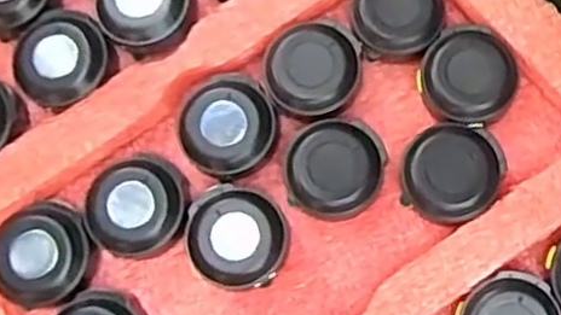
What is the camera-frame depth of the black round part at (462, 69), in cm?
23.8
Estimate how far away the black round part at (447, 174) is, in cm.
23.2
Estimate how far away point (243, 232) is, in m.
0.225
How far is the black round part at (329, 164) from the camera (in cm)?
23.3
